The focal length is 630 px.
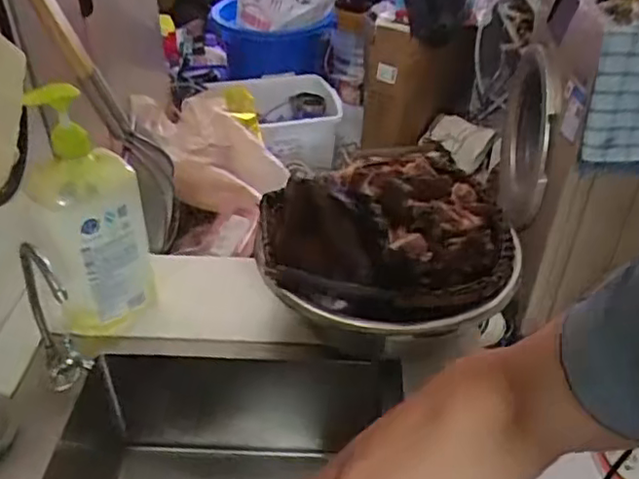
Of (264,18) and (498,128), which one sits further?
(498,128)

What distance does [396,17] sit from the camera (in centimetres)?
205.9

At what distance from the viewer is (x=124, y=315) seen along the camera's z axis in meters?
0.759

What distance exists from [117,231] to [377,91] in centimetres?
165.7

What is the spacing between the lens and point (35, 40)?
77.2 cm

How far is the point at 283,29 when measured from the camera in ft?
6.685

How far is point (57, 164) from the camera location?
2.231 ft

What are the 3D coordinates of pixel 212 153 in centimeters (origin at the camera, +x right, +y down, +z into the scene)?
(-25.4, -20.6, 150.6)

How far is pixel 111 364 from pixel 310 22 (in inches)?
59.97

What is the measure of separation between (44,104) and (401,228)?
15.20 inches

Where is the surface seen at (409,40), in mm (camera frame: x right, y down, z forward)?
(307, -678, 2138)

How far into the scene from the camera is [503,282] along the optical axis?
676 millimetres

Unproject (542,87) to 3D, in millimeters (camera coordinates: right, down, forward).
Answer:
(582, -399, 1639)

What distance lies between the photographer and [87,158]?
67.1 cm

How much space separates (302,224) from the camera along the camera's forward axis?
63.1 centimetres

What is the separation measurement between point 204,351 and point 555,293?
1.078 metres

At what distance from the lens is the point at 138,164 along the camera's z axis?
0.939m

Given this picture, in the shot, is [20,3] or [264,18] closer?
[20,3]

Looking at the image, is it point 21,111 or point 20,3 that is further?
point 20,3

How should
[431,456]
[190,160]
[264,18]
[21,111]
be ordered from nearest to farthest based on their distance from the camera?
1. [431,456]
2. [21,111]
3. [190,160]
4. [264,18]

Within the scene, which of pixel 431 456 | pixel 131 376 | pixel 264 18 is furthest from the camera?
pixel 264 18

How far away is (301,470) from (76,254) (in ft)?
1.331

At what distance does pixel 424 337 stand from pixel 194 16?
7.075 ft
